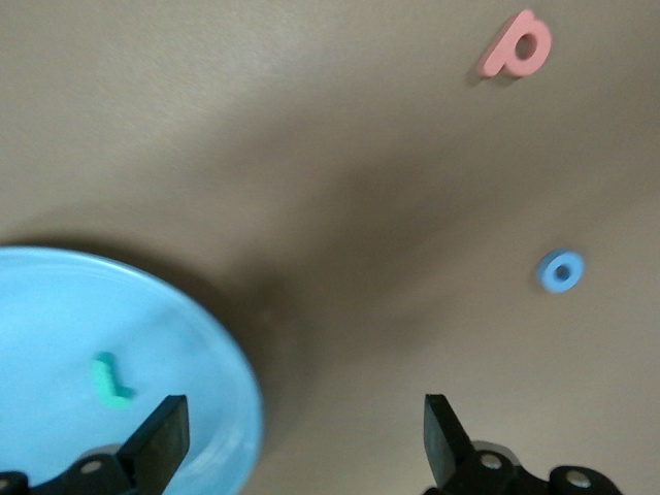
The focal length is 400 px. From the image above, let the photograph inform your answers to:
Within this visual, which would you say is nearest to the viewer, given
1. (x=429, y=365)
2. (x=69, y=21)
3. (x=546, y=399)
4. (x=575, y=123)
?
(x=69, y=21)

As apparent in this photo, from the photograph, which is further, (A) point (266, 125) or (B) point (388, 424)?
(B) point (388, 424)

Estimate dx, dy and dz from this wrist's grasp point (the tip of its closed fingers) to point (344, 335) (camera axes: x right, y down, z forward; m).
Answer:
(0.017, -0.013, 0.072)

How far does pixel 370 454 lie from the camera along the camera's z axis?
27.0 centimetres

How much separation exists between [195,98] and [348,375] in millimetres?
176

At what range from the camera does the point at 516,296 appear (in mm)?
243

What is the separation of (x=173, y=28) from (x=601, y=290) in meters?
0.279

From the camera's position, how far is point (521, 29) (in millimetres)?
185

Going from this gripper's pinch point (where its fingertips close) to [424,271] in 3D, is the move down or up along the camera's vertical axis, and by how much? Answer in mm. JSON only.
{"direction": "up", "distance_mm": 51}

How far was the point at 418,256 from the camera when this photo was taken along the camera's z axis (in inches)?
8.88

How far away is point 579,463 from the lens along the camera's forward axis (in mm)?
299

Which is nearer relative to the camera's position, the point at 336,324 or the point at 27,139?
the point at 27,139

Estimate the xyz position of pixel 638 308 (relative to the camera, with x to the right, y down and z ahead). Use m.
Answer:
(0.200, 0.037, 0.258)

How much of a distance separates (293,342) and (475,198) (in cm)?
13.1

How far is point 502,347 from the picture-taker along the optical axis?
0.834 feet

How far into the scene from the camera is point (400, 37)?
18.6 cm

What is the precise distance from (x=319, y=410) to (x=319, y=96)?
18.5cm

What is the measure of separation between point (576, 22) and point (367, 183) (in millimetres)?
128

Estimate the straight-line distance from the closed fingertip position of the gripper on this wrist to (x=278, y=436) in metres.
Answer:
0.109

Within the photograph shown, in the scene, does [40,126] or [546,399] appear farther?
[546,399]

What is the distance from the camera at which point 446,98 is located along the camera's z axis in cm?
19.9

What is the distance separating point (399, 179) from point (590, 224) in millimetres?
121

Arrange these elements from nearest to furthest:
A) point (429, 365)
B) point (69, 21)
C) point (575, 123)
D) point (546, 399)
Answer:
point (69, 21) < point (575, 123) < point (429, 365) < point (546, 399)

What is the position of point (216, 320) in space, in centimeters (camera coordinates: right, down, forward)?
(-6.5, 3.8, 22.1)

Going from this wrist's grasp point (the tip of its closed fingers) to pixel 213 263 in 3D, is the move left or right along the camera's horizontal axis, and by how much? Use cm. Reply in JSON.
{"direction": "left", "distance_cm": 5.2}

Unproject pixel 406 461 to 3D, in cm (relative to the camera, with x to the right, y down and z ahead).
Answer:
(5.1, 14.6, 27.6)

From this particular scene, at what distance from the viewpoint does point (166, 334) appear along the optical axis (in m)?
0.212
